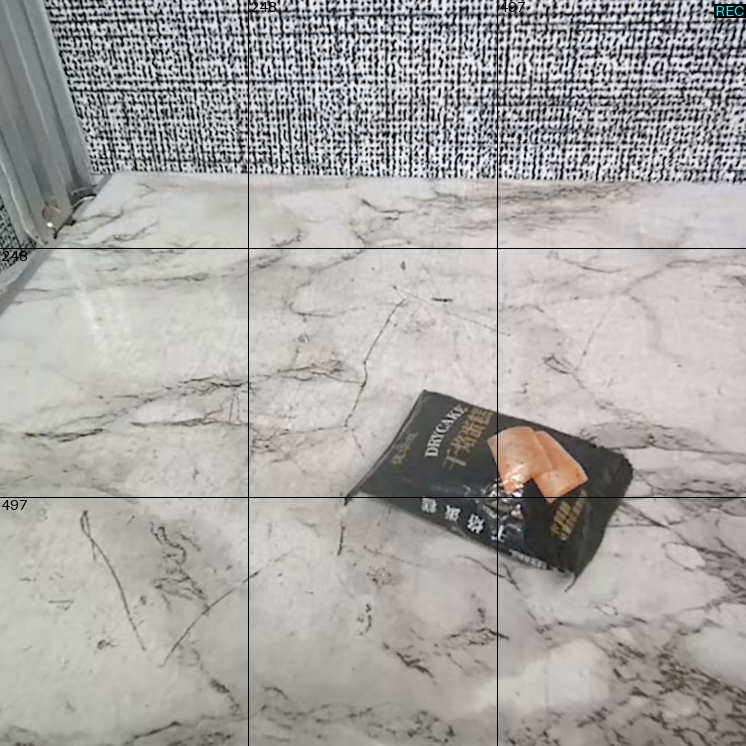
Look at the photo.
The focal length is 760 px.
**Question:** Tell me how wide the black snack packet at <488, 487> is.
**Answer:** 3.8 cm

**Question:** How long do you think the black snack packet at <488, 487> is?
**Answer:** 7.0 cm

